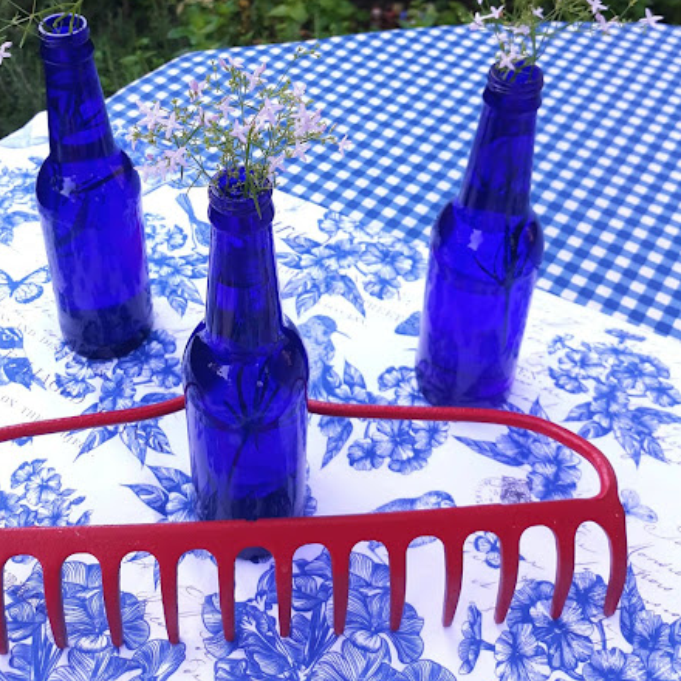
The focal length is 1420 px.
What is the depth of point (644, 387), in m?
0.88
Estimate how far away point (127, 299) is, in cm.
88.8
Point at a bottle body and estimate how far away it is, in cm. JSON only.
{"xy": [485, 256], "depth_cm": 79.5}
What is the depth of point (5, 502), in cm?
81.7
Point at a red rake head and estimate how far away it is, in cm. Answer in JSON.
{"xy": [248, 533], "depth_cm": 72.8}
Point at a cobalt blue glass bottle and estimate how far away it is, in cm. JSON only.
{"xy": [90, 203], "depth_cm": 83.0}
